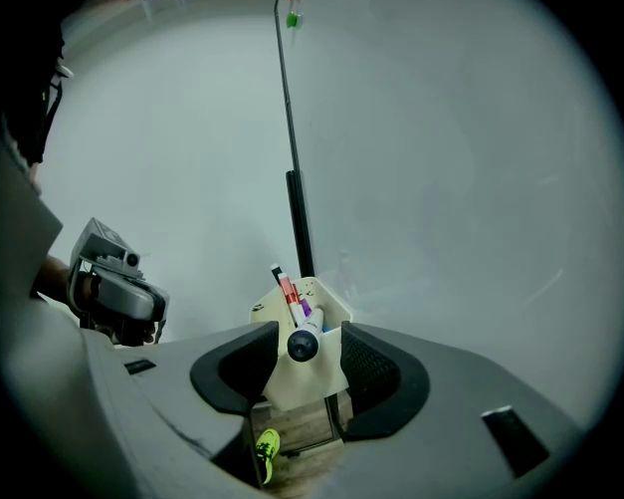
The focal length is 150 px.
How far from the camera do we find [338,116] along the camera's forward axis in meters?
0.084

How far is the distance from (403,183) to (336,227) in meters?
0.075

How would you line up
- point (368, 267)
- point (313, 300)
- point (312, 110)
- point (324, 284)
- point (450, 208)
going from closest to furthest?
point (450, 208) → point (368, 267) → point (312, 110) → point (324, 284) → point (313, 300)

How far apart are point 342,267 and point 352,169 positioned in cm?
8.1

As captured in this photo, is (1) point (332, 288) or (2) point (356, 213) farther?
(1) point (332, 288)

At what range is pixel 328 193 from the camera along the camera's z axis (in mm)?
131

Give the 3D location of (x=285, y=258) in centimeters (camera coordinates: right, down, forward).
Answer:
(-9.8, 3.3, 54.0)

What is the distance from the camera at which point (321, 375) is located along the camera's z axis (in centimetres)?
12.4

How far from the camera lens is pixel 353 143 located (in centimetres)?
8.0

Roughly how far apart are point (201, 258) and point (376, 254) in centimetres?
56.5

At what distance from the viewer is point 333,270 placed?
15.4cm

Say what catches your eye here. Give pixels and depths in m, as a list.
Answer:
- black frame bar (298,223): 0.232 m
- purple marker (306,310): 0.198 m
- red marker (287,289): 0.194 m

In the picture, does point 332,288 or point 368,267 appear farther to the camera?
point 332,288

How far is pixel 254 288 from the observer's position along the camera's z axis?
524 mm

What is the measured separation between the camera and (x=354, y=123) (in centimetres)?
7.3

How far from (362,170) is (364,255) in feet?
0.176

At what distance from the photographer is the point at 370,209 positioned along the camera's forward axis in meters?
0.082

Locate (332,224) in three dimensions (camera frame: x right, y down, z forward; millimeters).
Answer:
(19, -23, 136)
